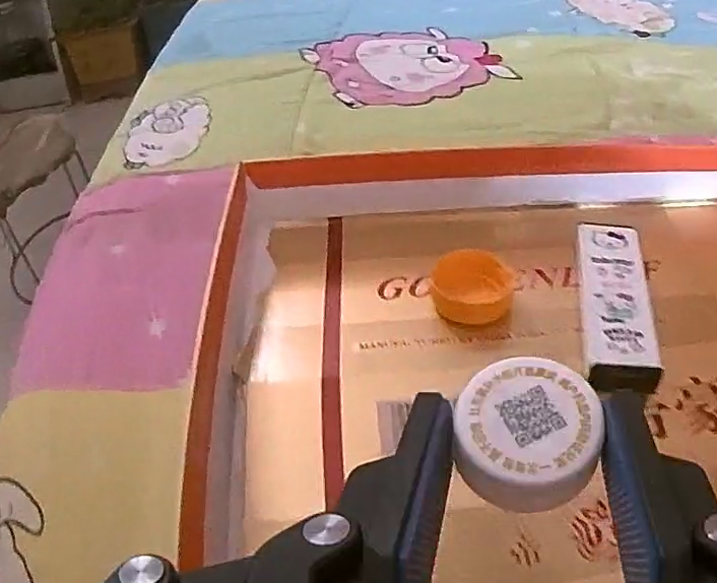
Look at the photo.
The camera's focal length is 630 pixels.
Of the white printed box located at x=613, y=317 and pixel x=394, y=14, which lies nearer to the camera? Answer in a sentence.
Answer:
Between the white printed box located at x=613, y=317 and pixel x=394, y=14, the one closer to the camera is the white printed box located at x=613, y=317.
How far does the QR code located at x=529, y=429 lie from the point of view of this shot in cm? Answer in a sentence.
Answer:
The z-distance from the camera to the QR code located at x=529, y=429 is 11.2 centimetres.
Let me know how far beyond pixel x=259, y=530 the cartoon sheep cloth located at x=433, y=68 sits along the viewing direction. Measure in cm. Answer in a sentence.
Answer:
Subtracting the depth of pixel x=259, y=530 from that of the cartoon sheep cloth located at x=433, y=68 gives 19.0 centimetres.
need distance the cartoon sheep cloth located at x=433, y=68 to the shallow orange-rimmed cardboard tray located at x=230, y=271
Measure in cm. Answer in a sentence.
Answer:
The real-world distance between the cartoon sheep cloth located at x=433, y=68 and the shallow orange-rimmed cardboard tray located at x=230, y=271 is approximately 21.2 centimetres.
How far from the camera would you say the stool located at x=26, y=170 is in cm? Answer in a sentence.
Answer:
The distance from the camera to the stool located at x=26, y=170 comes out to 102.3 centimetres.
